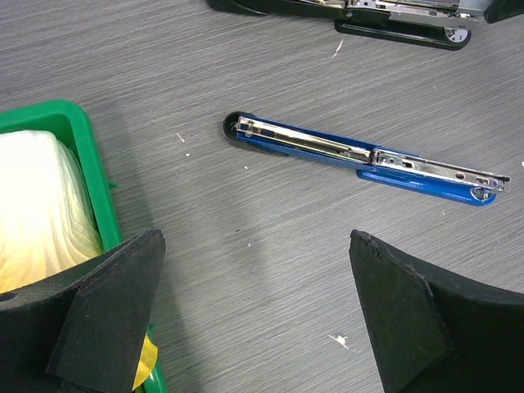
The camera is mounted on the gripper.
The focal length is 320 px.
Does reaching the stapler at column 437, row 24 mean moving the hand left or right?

Looks like right.

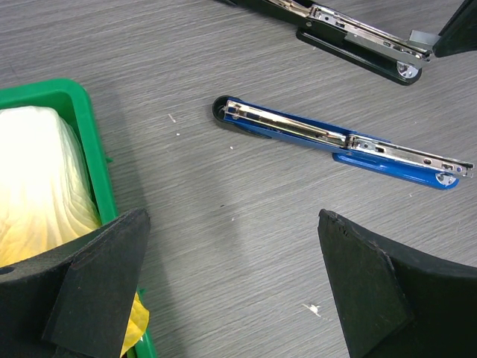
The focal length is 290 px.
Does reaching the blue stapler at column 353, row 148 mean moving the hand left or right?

Looks like right.

